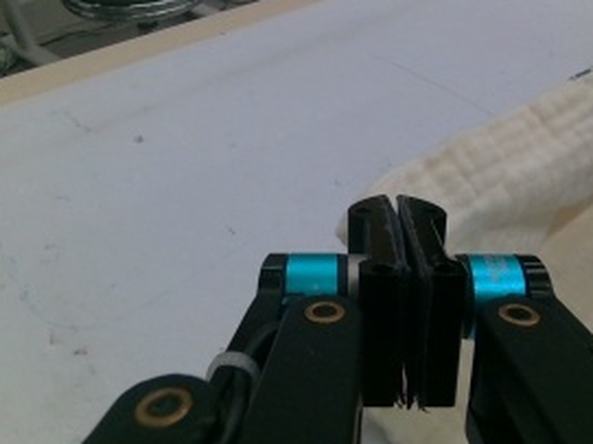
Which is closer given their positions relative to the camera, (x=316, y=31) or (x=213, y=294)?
(x=213, y=294)

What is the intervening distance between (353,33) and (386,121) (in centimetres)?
13.2

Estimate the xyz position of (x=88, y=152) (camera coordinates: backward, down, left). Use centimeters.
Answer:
(-29.6, -4.2, 12.3)

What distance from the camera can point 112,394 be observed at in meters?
0.190

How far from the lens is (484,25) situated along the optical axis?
41.2cm

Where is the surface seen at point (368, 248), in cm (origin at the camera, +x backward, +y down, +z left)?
(-8.9, 0.5, -1.4)

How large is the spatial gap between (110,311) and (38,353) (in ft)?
0.099

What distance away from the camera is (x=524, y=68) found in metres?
0.355

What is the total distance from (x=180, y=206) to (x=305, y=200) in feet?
0.217

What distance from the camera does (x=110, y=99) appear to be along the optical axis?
337 mm

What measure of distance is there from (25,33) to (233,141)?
5.608 ft

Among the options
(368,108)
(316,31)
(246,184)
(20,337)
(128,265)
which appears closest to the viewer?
(20,337)

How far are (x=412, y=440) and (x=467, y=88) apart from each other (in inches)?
10.10

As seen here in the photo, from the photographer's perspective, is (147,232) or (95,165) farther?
(95,165)

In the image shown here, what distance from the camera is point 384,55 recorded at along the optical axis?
1.223 ft

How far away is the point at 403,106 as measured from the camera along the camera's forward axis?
1.057 feet

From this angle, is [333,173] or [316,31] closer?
[333,173]

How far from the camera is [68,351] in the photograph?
0.670 feet

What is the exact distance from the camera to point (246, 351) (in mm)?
74

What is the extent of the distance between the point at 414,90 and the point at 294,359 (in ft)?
1.010

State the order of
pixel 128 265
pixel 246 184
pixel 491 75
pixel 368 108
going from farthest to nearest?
pixel 491 75 > pixel 368 108 > pixel 246 184 > pixel 128 265

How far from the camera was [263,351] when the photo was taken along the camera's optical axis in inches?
2.98

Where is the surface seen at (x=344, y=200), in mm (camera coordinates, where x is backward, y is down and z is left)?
(-259, -12, -27)
